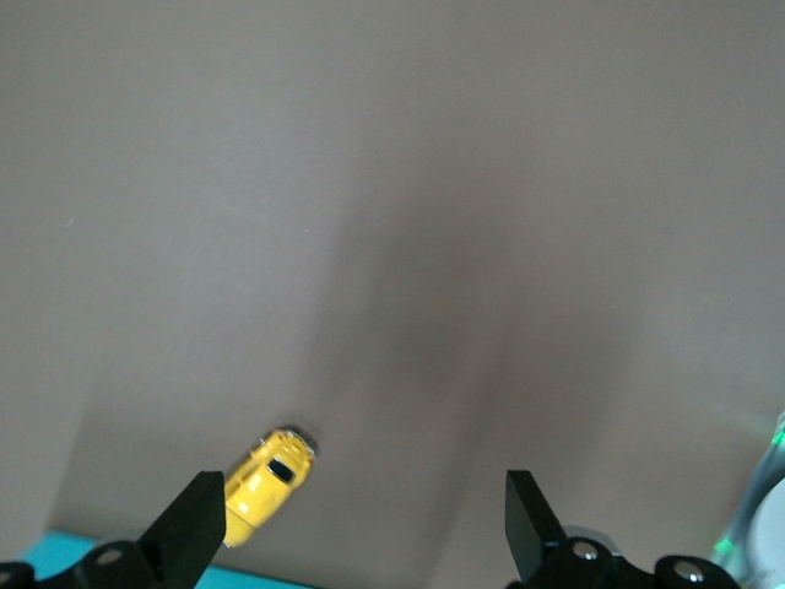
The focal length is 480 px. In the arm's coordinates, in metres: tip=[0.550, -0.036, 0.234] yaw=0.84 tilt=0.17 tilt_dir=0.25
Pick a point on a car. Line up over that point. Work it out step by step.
Car: pixel (268, 479)
Going straight down, the gripper lands at: (342, 323)
Gap right in the image ~ -0.064 m
Gap up in the image ~ -0.115 m
Image right, in the arm's axes = (cos(yaw), sin(yaw)) = (cos(0.84), sin(0.84)) = (0.667, 0.745)
Image up, in the arm's axes = (-sin(yaw), cos(yaw)) = (-0.745, 0.667)
Move = gap right * image right + gap up * image up = -0.064 * (0.667, 0.745) + (-0.115) * (-0.745, 0.667) = (0.043, -0.124) m
New position = tip + move = (0.550, -0.036) + (0.043, -0.124) = (0.593, -0.160) m
Distance to move = sqrt(0.043**2 + (-0.124)**2) = 0.131 m
Lined up already (within 0.02 m)? 0.131 >= 0.02, so no
